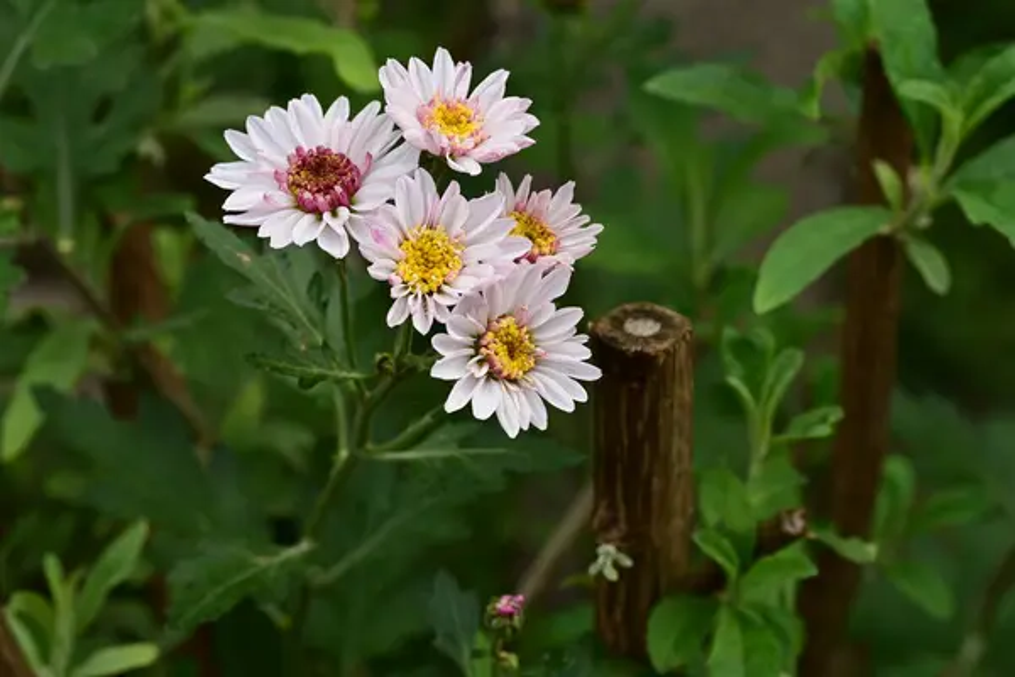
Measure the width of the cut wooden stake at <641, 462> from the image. ~3 centimeters
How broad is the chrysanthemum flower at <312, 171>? ~5 centimeters
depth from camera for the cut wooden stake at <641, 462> ~61 centimeters
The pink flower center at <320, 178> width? ~2 centimeters
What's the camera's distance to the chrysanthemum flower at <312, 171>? ~54 centimeters
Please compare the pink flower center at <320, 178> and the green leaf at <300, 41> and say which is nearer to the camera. the pink flower center
